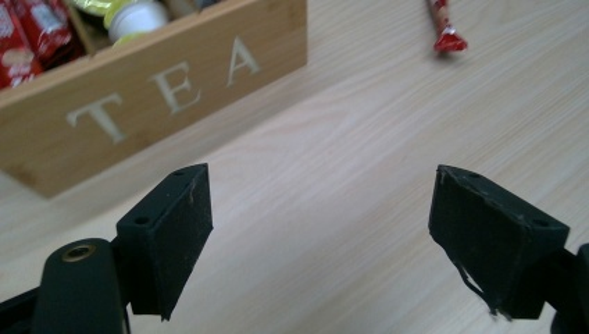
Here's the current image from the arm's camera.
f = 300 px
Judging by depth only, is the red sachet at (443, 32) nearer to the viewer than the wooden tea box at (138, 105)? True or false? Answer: False.
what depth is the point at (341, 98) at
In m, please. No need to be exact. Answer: 0.25 m.
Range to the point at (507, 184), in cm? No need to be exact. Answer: 20 cm.
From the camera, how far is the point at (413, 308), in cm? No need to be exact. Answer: 16 cm.
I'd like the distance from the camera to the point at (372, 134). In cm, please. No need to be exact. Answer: 23 cm.
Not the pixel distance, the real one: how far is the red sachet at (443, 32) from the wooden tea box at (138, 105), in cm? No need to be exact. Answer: 26 cm.
